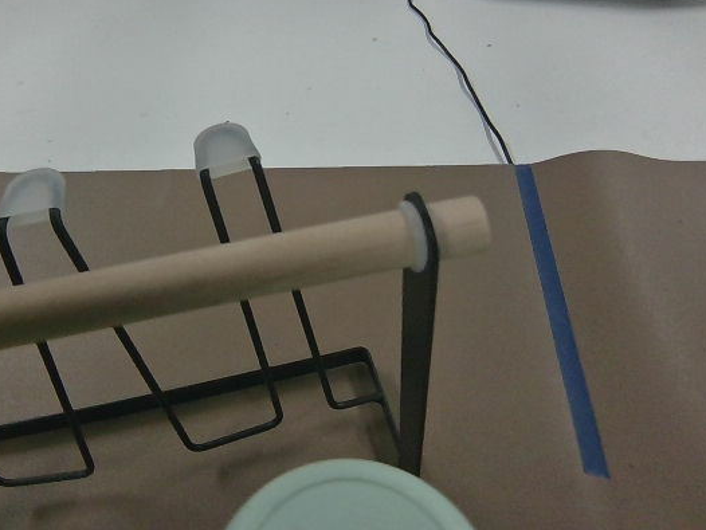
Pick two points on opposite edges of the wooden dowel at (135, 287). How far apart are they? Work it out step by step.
Actual span ≈ 1.3 cm
Endpoints: (130, 264), (142, 319)
Span in the image = √((142 - 130)² + (319 - 264)²) = 56 px
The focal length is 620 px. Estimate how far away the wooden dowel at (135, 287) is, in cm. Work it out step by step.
Depth = focal length × actual span / span in the image = 620 × 1.3 / 56 = 14.4 cm
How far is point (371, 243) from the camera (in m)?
0.143
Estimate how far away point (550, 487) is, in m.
0.268
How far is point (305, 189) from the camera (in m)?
0.404
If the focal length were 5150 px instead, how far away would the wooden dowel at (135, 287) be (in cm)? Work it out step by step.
Depth = focal length × actual span / span in the image = 5150 × 1.3 / 56 = 119.6 cm
